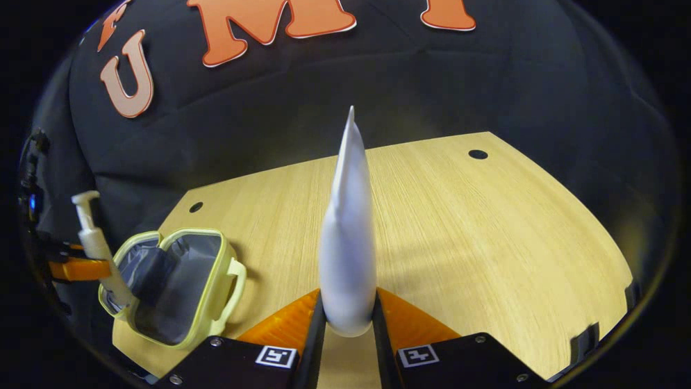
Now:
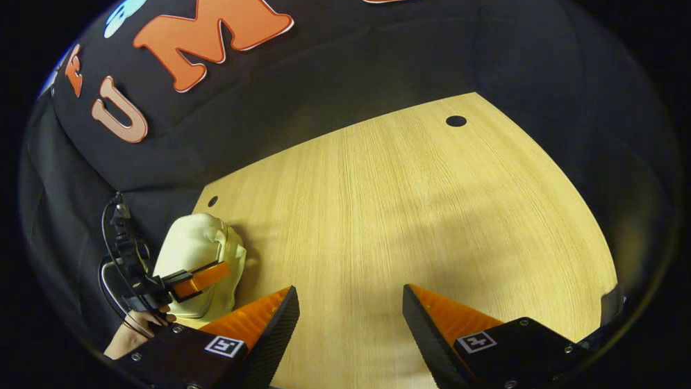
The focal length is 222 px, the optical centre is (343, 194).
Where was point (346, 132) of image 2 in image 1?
[366, 153]
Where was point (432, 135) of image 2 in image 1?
[457, 164]
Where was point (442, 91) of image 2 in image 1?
[462, 126]
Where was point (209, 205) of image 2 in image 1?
[191, 210]
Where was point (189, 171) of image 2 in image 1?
[177, 166]
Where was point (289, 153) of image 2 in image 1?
[298, 167]
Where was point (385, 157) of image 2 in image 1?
[415, 179]
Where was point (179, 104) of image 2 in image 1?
[198, 81]
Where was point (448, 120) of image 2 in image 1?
[470, 153]
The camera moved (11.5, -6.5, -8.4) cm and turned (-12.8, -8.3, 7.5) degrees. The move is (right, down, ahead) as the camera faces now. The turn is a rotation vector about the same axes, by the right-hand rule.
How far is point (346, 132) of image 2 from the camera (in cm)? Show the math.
Same point in image 1: (366, 153)
Lens distortion: too large to triangulate
Depth ≈ 63.9 cm
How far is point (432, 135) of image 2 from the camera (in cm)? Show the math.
Same point in image 1: (457, 164)
Lens distortion: too large to triangulate
Depth ≈ 49.8 cm
